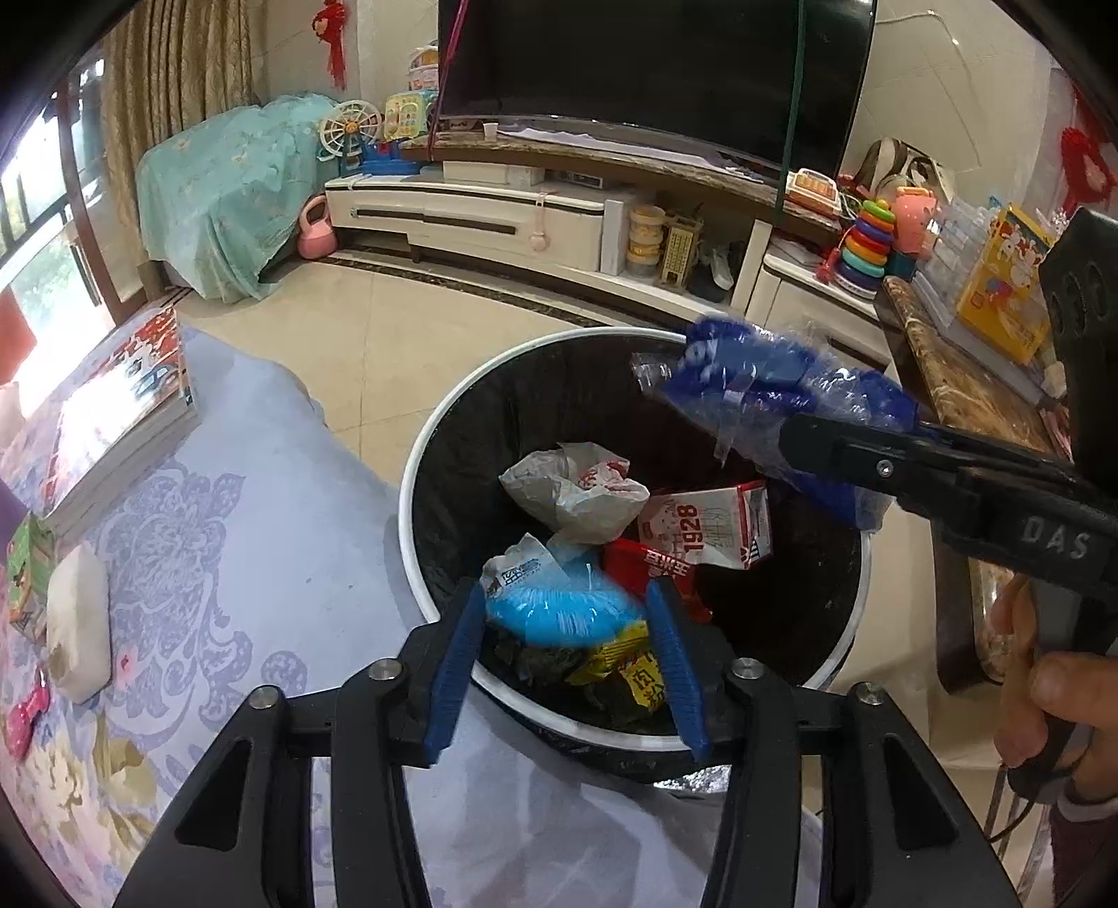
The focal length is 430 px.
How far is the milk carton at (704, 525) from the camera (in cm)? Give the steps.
Real span ≈ 4.0 cm
Edge pixels: (699, 491), (710, 564)
Apparent span = √((710 − 699)² + (564 − 491)²) = 74 px
Distance from the camera = focal length × real span ÷ apparent span = 430 × 4.0 ÷ 74 = 23.2 cm
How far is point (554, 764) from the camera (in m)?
0.125
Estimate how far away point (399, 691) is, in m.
0.070
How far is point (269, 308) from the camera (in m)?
1.151
